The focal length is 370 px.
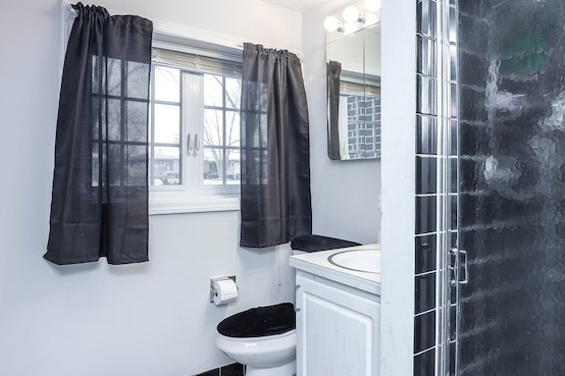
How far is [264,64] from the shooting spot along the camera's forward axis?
215cm

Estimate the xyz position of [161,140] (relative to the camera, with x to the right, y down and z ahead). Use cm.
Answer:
(-65, -26, 199)

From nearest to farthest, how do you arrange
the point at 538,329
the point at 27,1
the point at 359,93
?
the point at 538,329, the point at 27,1, the point at 359,93

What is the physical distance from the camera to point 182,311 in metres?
1.97

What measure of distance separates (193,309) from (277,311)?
0.48 m

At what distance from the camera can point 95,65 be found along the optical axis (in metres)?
1.65

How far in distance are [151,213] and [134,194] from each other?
0.52ft

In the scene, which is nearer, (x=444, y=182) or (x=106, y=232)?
(x=444, y=182)

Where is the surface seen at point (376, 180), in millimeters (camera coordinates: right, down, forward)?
(484, -36, 1935)

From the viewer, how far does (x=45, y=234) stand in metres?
1.62

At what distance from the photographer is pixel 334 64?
2160 mm

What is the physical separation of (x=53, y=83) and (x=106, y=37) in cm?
31

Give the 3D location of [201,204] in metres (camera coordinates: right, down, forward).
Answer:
(-0.44, 0.09, 2.02)

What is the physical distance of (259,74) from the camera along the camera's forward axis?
2.12 meters

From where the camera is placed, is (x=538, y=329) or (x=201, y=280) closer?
(x=538, y=329)

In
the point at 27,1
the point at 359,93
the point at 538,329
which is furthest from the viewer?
the point at 359,93

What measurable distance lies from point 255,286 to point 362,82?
4.29 feet

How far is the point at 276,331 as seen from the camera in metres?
1.66

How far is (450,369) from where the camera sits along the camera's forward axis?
3.48 ft

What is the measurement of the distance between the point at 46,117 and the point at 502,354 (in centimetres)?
190

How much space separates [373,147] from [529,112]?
3.19 feet

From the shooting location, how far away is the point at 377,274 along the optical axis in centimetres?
121

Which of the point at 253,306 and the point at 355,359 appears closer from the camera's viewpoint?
the point at 355,359
